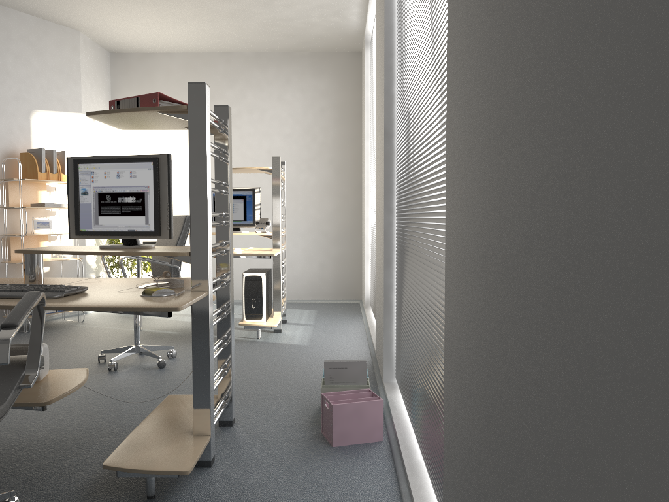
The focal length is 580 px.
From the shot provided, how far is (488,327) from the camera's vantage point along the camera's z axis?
98 cm

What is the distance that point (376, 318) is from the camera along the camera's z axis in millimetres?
4102

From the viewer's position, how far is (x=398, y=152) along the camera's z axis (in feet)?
11.0

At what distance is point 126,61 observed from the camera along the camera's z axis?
6902 mm

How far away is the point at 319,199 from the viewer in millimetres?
6970

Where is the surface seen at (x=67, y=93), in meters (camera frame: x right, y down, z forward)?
(-2.76, -1.63, 5.99)

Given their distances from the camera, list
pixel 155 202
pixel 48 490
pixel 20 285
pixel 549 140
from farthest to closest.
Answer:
pixel 155 202, pixel 20 285, pixel 48 490, pixel 549 140

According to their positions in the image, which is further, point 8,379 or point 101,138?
point 101,138

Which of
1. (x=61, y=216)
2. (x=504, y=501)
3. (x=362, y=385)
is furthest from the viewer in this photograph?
(x=61, y=216)

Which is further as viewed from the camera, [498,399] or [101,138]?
[101,138]

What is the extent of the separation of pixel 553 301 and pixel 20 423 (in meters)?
3.00

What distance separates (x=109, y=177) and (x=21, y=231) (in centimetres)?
359

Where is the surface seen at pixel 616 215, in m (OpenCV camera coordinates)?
(0.26, -0.03, 0.53)

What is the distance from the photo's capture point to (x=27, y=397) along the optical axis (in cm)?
242

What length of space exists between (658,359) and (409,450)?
6.95 ft

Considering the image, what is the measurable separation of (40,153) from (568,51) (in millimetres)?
5634

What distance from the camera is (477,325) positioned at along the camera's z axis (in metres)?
1.06

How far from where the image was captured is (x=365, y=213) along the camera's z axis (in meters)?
6.18

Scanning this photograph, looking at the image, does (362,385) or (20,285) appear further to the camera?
(362,385)

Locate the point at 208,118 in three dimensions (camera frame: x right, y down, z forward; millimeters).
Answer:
(-510, -536, 2347)

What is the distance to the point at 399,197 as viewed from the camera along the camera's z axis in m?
3.16

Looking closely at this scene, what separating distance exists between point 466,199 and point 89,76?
6233mm

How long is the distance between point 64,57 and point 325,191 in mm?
3124
